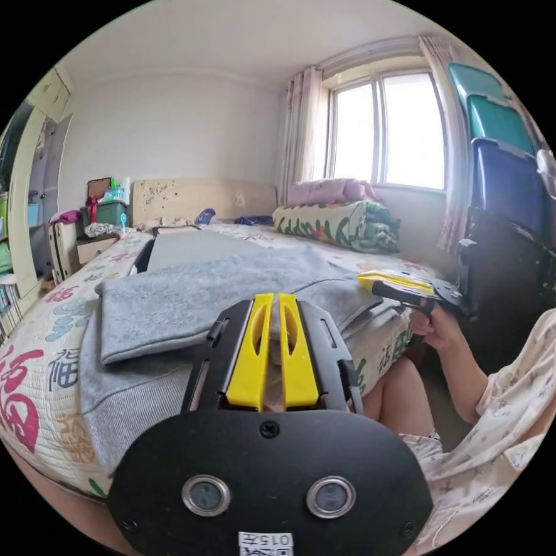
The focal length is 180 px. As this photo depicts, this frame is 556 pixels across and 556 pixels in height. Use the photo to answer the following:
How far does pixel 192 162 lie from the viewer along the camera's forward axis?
2.368 meters

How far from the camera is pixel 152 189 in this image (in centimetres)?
215.8

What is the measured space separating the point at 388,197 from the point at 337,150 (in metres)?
1.390

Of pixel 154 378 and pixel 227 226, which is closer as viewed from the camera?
pixel 154 378

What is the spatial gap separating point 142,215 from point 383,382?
328.4 centimetres

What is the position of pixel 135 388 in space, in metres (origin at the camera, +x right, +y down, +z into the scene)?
(-0.168, 0.125, 0.138)

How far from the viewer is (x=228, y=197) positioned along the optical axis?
2873 millimetres

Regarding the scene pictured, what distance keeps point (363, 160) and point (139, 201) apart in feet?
10.989

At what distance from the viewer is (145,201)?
214.0 centimetres

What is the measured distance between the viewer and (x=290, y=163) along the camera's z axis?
2.611 m

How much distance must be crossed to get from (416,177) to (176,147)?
3.417 metres

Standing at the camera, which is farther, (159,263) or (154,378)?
(159,263)

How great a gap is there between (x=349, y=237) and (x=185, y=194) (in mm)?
2589

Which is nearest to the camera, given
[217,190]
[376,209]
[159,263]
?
[159,263]

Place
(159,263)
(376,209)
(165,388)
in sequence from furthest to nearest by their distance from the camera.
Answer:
(376,209) → (159,263) → (165,388)

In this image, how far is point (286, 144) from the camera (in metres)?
2.532

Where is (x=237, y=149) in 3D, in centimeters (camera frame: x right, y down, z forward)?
(-71.3, -233.4, 266.3)

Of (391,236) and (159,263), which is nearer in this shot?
(159,263)

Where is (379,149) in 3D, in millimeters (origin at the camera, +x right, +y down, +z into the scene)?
(1332, -1722, 1757)

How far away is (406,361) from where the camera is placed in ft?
1.747

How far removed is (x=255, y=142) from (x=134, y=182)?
7.261 feet

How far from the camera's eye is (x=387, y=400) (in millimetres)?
463

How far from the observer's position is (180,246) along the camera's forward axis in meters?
0.961
